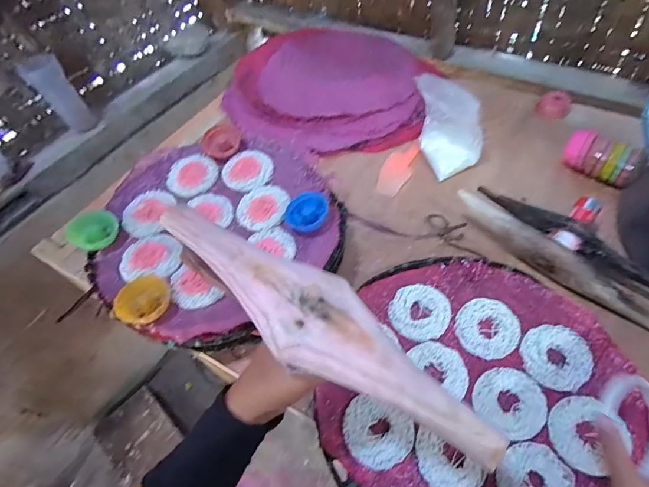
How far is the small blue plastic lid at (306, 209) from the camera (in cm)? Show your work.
Edges: (284, 212), (328, 212)
Real size ~ 6.2 cm
Size in the image = 328 - 284 = 44 px
Focal length ~ 380 px
Depth = focal length * real size / size in the image = 380 * 6.2 / 44 = 53.5 cm
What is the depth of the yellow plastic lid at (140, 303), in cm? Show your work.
Edges: (112, 301), (170, 301)
Real size ~ 7.1 cm
Size in the image = 170 - 112 = 58 px
Depth = focal length * real size / size in the image = 380 * 7.1 / 58 = 46.5 cm
